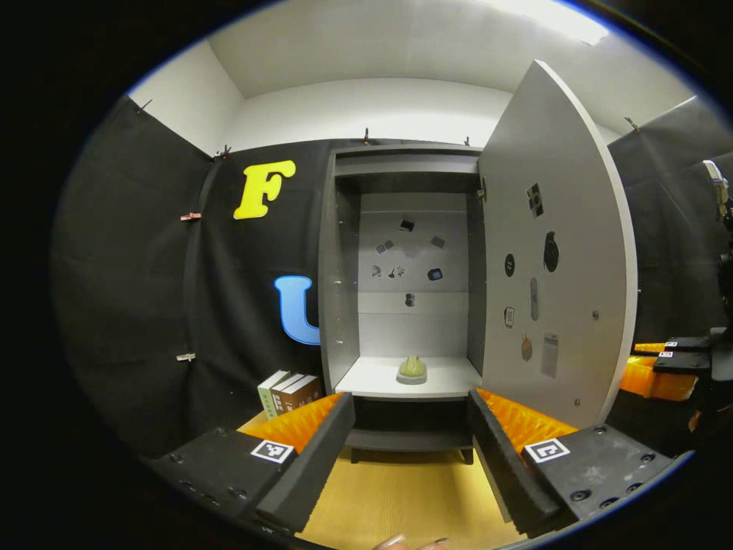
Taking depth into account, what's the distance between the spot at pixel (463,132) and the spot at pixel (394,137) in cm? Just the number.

37.1

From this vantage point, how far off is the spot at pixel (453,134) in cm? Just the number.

101.3

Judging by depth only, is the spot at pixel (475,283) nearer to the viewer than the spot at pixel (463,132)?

yes

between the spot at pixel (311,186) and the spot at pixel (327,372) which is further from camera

spot at pixel (311,186)

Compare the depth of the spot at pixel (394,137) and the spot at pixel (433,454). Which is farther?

spot at pixel (394,137)

